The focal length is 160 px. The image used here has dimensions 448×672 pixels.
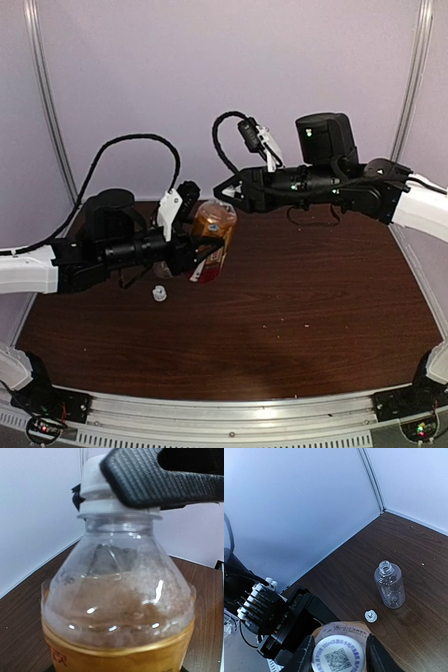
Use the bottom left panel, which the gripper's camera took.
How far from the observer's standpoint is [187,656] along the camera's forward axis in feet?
0.988

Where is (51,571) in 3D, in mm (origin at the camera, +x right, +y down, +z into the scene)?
(-241, 44, 594)

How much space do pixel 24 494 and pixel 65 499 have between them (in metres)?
0.222

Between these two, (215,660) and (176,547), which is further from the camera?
(176,547)

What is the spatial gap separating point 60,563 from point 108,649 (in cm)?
63.7

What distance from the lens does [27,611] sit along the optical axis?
426 millimetres

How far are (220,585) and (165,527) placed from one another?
1.134 ft

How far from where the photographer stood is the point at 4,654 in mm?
297

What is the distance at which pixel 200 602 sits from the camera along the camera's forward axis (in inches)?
17.44

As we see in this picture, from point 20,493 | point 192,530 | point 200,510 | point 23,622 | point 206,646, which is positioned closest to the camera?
point 206,646

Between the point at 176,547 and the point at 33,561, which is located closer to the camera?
the point at 33,561

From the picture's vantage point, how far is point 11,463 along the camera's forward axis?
1.302 ft

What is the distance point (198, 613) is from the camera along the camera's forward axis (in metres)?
0.409

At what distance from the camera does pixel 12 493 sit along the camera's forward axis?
0.444 meters

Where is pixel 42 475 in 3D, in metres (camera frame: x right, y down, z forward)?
(-0.278, -0.341, 0.533)

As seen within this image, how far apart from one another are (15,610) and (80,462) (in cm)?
72.4

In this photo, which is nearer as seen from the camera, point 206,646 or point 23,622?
point 206,646

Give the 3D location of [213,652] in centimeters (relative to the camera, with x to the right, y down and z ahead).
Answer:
(26.3, 23.6, 29.7)

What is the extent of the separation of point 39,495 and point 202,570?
73.1 centimetres

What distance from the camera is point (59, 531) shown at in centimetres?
70.7

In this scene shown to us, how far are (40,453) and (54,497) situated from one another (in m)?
0.205

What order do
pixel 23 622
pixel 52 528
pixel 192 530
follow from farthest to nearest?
pixel 52 528 > pixel 192 530 > pixel 23 622

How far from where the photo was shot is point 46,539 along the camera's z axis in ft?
2.116
